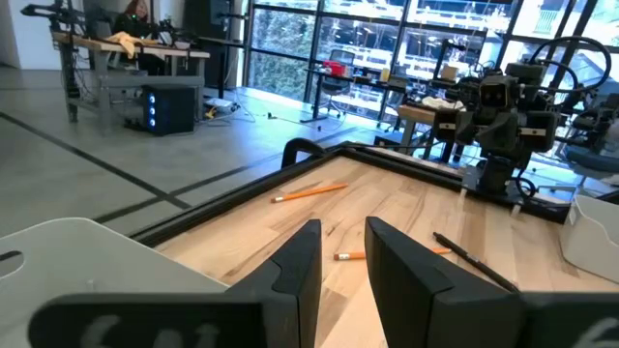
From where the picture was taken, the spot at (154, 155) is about 9 ft away.
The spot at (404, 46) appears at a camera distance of 13 ft.
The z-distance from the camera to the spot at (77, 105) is 10 ft.
